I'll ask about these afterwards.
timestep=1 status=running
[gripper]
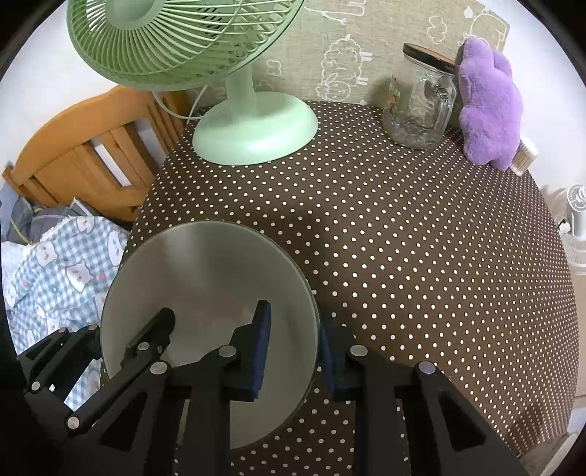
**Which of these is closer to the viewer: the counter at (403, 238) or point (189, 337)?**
point (189, 337)

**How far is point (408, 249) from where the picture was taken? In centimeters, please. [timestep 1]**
18.8

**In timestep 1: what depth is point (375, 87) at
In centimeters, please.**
28.1

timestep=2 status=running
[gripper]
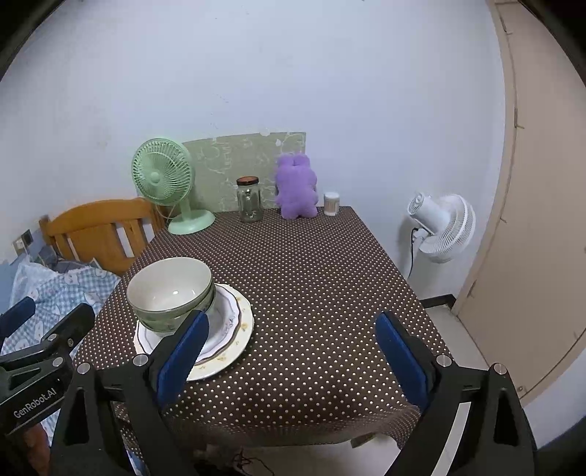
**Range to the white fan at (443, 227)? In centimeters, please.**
69.8

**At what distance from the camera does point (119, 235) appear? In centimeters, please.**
81.7

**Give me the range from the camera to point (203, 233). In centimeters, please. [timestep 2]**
67.3

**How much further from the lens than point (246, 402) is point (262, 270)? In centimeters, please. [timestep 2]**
25.9

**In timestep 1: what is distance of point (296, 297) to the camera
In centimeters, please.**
11.0

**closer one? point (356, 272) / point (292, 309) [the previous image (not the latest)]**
point (292, 309)

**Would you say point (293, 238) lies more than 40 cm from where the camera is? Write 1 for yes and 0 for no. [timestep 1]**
0

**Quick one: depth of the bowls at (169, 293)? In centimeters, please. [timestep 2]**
30.2

